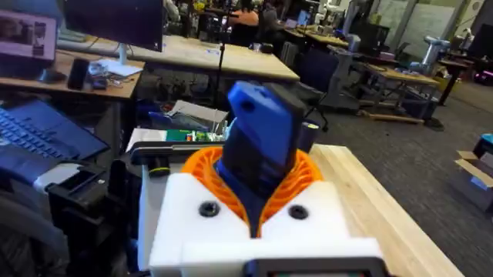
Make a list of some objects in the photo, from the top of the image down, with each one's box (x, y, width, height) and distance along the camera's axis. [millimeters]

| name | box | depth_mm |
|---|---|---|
| black computer monitor | [63, 0, 100, 52] | 1555 |
| black computer monitor | [0, 9, 57, 70] | 1442 |
| black computer monitor | [350, 21, 40, 36] | 4677 |
| black office chair | [230, 24, 29, 23] | 4632 |
| black office chair | [290, 48, 48, 84] | 3701 |
| black smartphone | [67, 58, 22, 32] | 1310 |
| white paper | [97, 59, 46, 18] | 1647 |
| white paper | [168, 100, 60, 23] | 1155 |
| white paper | [126, 128, 40, 24] | 863 |
| cardboard box | [452, 152, 41, 60] | 2634 |

